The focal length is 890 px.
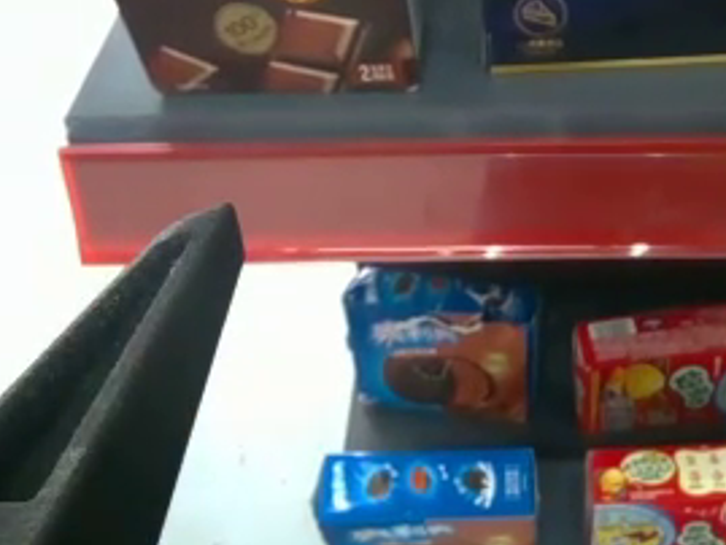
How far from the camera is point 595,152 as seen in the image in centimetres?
26.7

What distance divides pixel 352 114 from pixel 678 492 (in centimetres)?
33.9

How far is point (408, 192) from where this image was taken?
0.284 metres

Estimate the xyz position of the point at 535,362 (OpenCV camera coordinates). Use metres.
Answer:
(0.125, 0.065, 0.624)

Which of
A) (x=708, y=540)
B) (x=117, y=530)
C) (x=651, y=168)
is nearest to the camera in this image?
(x=117, y=530)

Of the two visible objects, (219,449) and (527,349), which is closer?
(527,349)

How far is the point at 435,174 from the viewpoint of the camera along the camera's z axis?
0.279 meters

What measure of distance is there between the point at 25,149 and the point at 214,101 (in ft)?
5.193

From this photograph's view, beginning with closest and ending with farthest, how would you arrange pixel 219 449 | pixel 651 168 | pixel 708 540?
pixel 651 168, pixel 708 540, pixel 219 449

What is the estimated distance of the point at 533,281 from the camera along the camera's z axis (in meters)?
0.624

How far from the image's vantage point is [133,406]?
0.100 meters

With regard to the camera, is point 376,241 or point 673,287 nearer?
point 376,241

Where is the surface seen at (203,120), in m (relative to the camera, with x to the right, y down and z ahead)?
(-0.048, -0.048, 0.291)

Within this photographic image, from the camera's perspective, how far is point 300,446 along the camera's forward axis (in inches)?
48.49

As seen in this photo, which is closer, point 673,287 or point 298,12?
point 298,12

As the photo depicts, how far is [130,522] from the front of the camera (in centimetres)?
10.0

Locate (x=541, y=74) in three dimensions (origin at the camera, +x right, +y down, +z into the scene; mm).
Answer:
(58, -64, 281)

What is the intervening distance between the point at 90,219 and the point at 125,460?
0.218 m

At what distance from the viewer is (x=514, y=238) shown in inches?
11.33

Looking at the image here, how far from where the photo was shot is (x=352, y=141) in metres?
0.281

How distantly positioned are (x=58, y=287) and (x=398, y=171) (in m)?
1.360

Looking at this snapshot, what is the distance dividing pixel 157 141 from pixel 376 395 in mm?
398

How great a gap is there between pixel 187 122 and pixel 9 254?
55.45 inches
